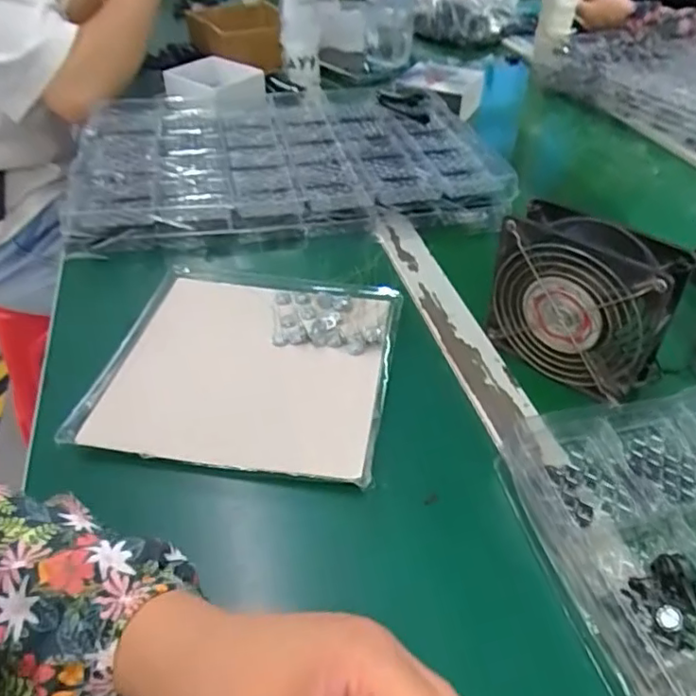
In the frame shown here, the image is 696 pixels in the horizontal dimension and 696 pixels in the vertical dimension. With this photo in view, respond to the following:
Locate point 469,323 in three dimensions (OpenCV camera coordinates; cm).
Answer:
(10.1, -2.0, 49.5)

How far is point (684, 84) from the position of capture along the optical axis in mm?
903

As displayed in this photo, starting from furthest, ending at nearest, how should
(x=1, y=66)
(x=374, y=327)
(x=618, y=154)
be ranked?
(x=618, y=154)
(x=1, y=66)
(x=374, y=327)

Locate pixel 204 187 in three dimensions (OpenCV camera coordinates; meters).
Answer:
(-0.150, -0.168, 0.622)

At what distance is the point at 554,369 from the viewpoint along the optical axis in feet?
1.506

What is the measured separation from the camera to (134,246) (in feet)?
1.870

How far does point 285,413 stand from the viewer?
1.575 ft

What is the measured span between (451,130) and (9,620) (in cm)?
68.9

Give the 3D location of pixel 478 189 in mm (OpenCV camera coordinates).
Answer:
(138, -167, 627)

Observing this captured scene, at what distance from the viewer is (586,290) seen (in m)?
0.406

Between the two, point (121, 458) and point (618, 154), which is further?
point (618, 154)

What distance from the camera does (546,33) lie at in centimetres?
109.2

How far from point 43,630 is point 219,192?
18.40 inches

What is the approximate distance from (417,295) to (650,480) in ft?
0.784

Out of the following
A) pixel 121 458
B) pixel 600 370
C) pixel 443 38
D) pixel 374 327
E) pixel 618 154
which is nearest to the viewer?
pixel 121 458

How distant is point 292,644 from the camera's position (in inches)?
7.97

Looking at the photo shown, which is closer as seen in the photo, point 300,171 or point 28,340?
point 300,171

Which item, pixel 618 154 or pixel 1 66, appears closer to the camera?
pixel 1 66

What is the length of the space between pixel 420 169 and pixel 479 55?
0.746m

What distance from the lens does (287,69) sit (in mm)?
1014

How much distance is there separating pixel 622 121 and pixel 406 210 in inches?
20.15

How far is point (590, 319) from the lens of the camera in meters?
0.415

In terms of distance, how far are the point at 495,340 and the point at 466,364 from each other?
0.044 meters
